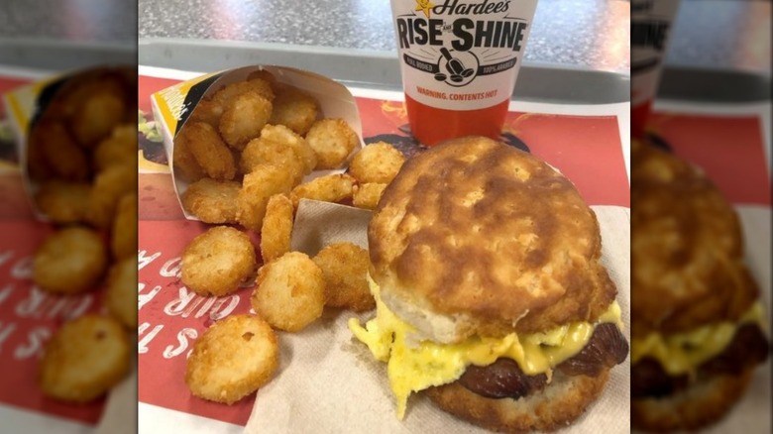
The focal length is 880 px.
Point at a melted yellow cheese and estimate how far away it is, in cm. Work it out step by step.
Location: (464, 354)
Edge pixels: (371, 352), (620, 326)
Size in the image = √((620 - 371)² + (352 - 326)²) = 250 px
True size ≈ 9.4 cm
Depth = focal length · true size / size in the image = 880 · 9.4 / 250 = 33.1 cm
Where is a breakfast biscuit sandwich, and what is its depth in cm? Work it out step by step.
Location: (492, 289)
Edge pixels: (432, 149), (549, 430)
Size in the image = √((549 - 432)² + (430 - 149)²) = 304 px
True size ≈ 11.5 cm
Depth = focal length · true size / size in the image = 880 · 11.5 / 304 = 33.3 cm
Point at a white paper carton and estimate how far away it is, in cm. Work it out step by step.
Location: (206, 85)
Edge pixels: (155, 115), (351, 95)
Size in the image = √((351 - 155)² + (115 - 95)²) = 197 px
True size ≈ 9.6 cm
Depth = focal length · true size / size in the image = 880 · 9.6 / 197 = 42.9 cm
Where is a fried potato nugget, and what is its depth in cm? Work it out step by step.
Location: (232, 359)
Edge pixels: (191, 391), (271, 329)
Size in the image = √((271 - 191)² + (391 - 329)²) = 101 px
True size ≈ 4.0 cm
Depth = focal length · true size / size in the image = 880 · 4.0 / 101 = 34.9 cm
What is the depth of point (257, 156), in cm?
42.6
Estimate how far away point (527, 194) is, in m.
0.348
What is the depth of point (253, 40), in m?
0.485
